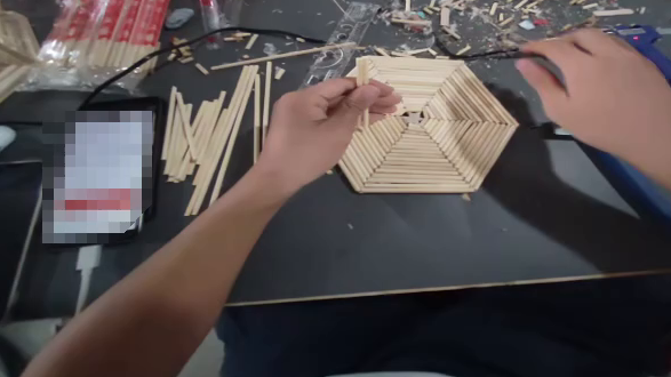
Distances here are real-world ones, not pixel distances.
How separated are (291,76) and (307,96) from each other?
115 mm

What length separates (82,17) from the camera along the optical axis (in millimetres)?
357

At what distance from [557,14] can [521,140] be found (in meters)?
0.21

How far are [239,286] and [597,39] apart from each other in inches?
15.27

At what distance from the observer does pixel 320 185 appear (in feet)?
1.11

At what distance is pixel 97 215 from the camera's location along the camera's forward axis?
12.36 inches

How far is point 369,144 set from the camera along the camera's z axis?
32.7cm

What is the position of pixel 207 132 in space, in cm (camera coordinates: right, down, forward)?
(-11.7, -7.0, 35.1)

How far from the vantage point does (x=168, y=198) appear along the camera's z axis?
34.9cm

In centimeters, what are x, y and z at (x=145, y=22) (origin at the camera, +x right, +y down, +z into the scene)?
(-19.8, -22.5, 35.9)

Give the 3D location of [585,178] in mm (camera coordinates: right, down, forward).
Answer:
(227, -9, 312)

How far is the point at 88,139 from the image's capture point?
0.57 metres

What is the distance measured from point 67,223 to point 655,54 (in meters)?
0.55

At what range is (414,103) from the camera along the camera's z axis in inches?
12.93

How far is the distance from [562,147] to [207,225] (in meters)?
0.30

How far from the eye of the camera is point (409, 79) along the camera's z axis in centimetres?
33.1

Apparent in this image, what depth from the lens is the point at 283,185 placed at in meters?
0.27
